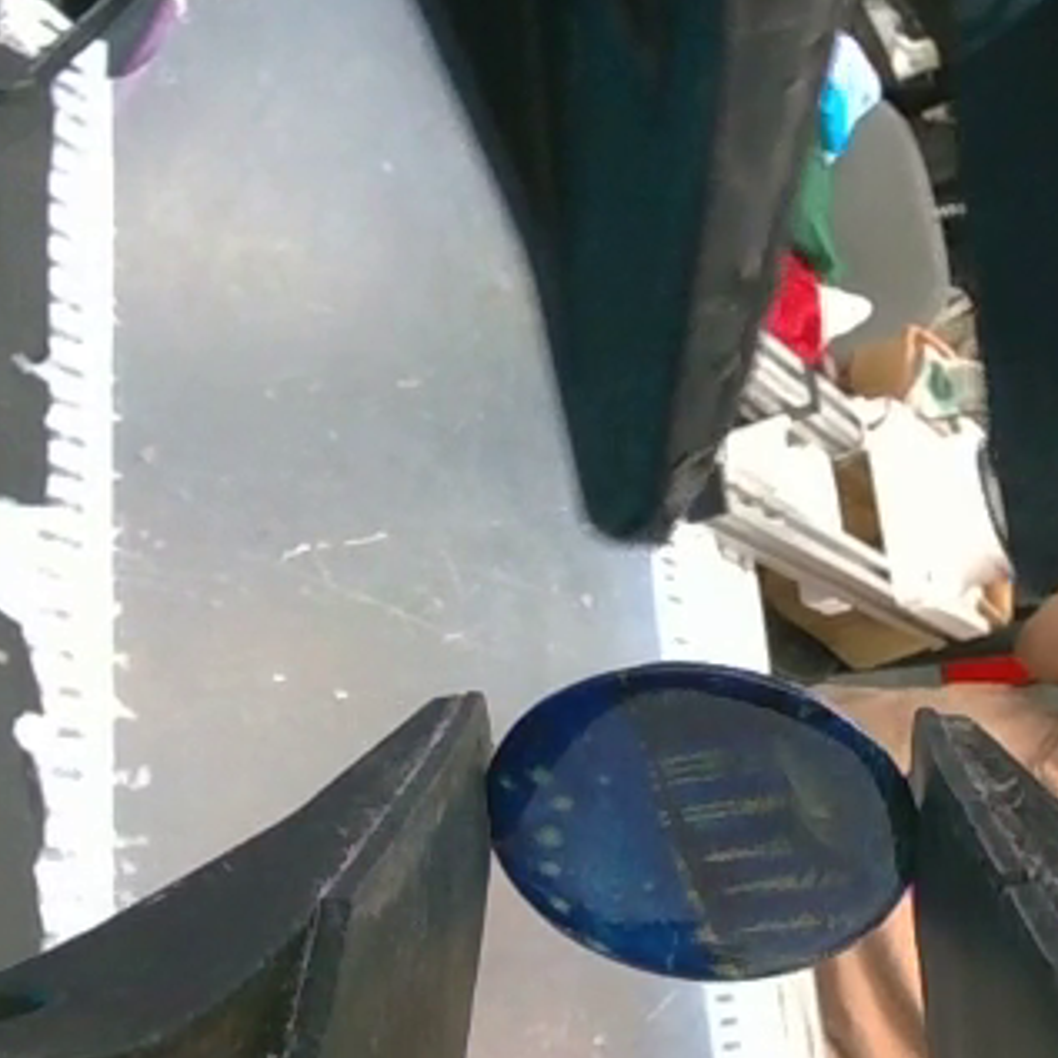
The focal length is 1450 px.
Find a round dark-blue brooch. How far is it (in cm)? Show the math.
Location: (702, 822)
Opposite edges: (699, 665), (699, 982)
Size in the image = 982 − 665 = 317 px
Real size ≈ 3.1 cm
Depth = focal length × real size ÷ size in the image = 1450 × 3.1 ÷ 317 = 14.2 cm
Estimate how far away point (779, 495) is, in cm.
84.4
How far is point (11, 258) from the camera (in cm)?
42.0
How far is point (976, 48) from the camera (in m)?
0.156
